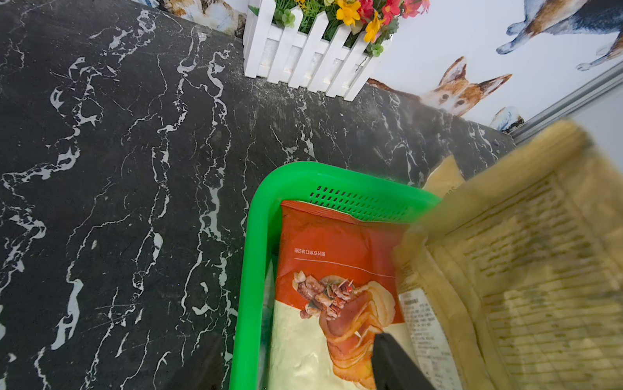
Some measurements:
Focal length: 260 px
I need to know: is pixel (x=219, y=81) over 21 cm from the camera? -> Yes.
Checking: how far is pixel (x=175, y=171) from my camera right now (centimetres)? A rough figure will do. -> About 31 cm.
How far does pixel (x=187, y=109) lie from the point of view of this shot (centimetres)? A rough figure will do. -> About 35 cm.
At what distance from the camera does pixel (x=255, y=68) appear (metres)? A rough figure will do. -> About 0.40 m.
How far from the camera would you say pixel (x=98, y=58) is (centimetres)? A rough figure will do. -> About 33 cm.
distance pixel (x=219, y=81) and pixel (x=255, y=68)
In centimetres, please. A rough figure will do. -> About 6 cm.
